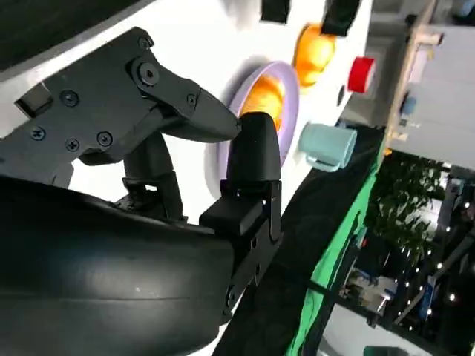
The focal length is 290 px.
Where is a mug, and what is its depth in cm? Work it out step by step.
Location: (327, 146)
Edge pixels: (299, 143), (352, 152)
Size in pixels = sqrt((352 - 299)**2 + (152 - 143)**2) = 54 px
Actual size ~ 11.3 cm
Distance from the camera = focal length * actual size / size in pixels = 290 * 11.3 / 54 = 60.7 cm
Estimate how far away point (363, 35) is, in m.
0.755
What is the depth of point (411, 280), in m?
5.075
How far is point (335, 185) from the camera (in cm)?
105.3
